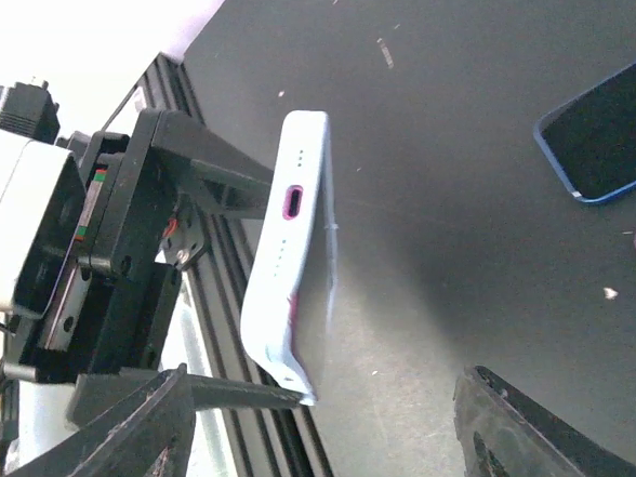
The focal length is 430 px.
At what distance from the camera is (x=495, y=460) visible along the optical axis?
6.7 cm

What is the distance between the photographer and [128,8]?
0.638 m

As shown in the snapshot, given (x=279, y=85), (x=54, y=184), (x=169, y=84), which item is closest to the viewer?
(x=54, y=184)

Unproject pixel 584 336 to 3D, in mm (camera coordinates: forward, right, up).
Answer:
(244, 154, -57)

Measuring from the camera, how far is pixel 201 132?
0.176 m

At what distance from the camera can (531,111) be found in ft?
0.974

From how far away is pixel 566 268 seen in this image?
25.9 cm

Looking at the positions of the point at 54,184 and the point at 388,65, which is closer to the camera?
the point at 54,184

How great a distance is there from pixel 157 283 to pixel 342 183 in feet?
0.732

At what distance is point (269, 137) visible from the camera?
0.465 m

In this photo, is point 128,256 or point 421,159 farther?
point 421,159

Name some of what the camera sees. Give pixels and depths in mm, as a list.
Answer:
- case [290, 242]: 104 mm

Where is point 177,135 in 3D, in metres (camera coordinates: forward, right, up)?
(0.172, -0.057, 0.042)

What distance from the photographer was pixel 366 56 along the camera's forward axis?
0.408 metres

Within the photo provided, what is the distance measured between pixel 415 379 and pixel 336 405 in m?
0.070

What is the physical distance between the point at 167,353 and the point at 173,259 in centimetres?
10.8

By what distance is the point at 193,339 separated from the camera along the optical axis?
17.78 inches

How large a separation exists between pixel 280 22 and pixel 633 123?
39.7 centimetres
